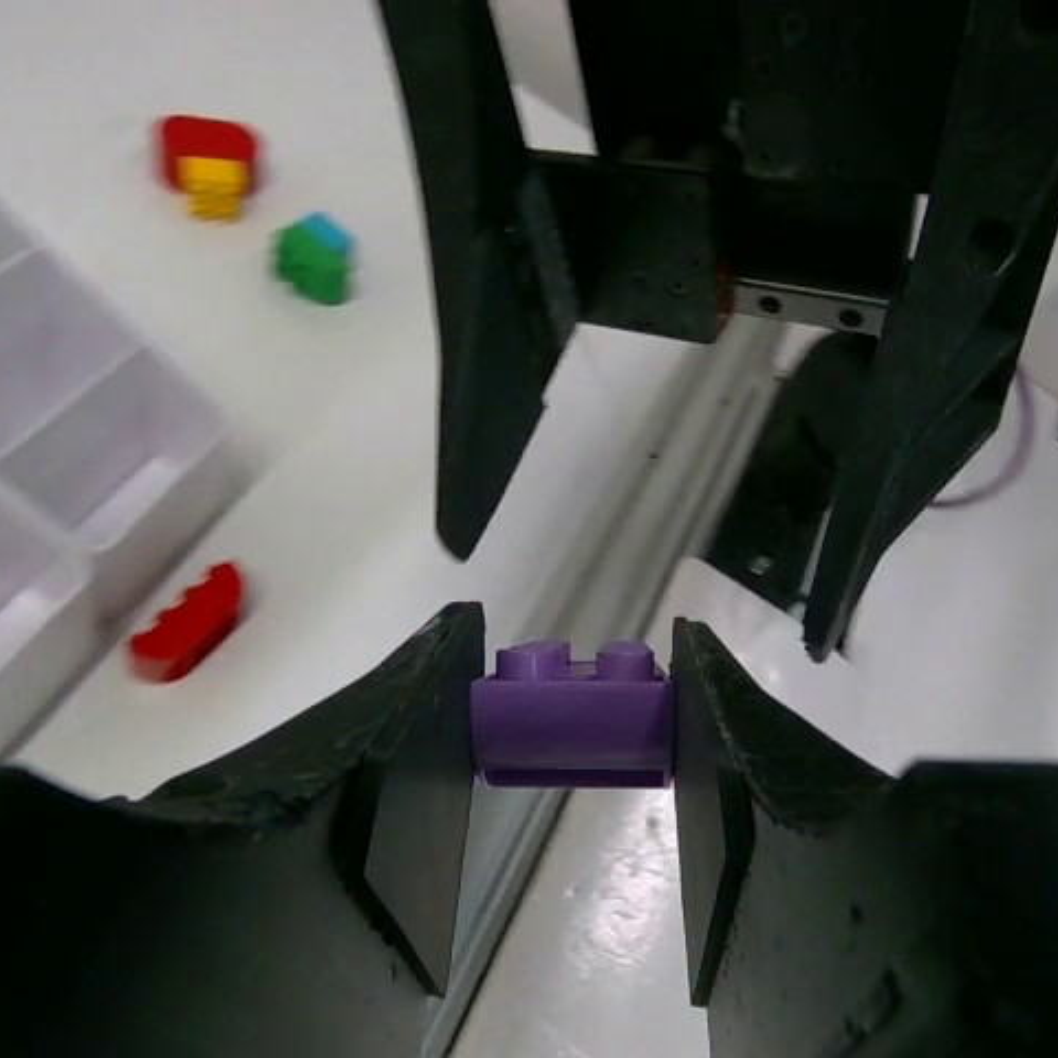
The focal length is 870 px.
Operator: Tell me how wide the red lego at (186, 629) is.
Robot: The red lego at (186, 629) is roughly 0.026 m across.
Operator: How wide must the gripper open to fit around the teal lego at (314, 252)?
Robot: To fit around the teal lego at (314, 252), the fingers should spread 0.048 m.
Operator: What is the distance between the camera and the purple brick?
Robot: The estimated depth of the purple brick from the camera is 0.133 m.
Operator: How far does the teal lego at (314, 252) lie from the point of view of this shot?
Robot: The range from the camera to the teal lego at (314, 252) is 0.529 m.
